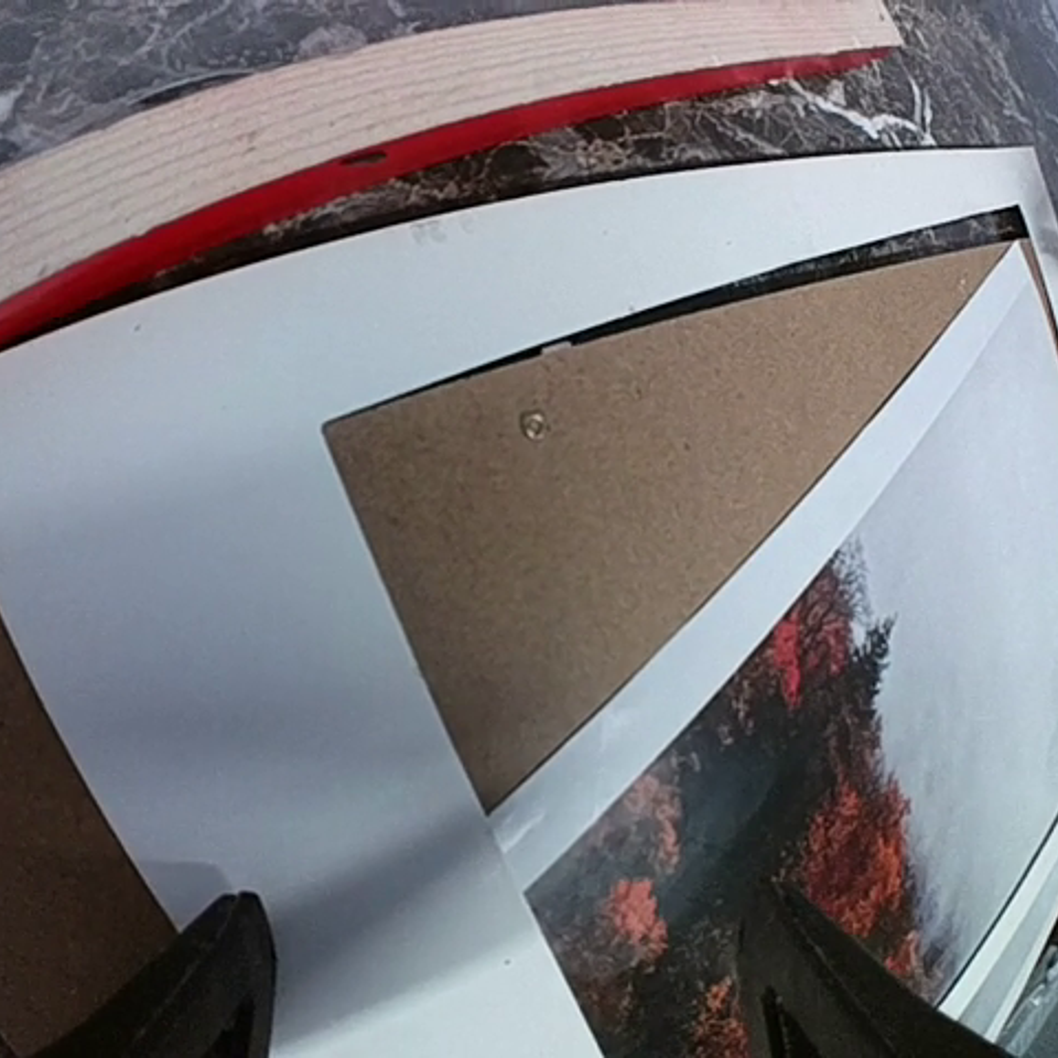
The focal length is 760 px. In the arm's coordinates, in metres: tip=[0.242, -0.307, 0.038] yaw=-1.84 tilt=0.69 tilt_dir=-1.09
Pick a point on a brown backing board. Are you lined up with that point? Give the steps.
Brown backing board: at (7, 860)
Where the gripper would land, going straight down: (437, 879)
Error right in the image: about -0.064 m
Error up in the image: about 0.011 m
Image right, in the arm's axes = (cos(yaw), sin(yaw)) = (cos(-1.84), sin(-1.84)) = (-0.266, -0.964)
Image up, in the arm's axes = (-sin(yaw), cos(yaw)) = (0.964, -0.266)
Move = error right * image right + error up * image up = -0.064 * (-0.266, -0.964) + 0.011 * (0.964, -0.266) = (0.028, 0.059) m
Goal = tip + move = (0.242, -0.307) + (0.028, 0.059) = (0.270, -0.248) m
Length of the move = sqrt(0.028^2 + 0.059^2) = 0.065 m
Lined up (within 0.02 m)? 0.065 >= 0.02, so no
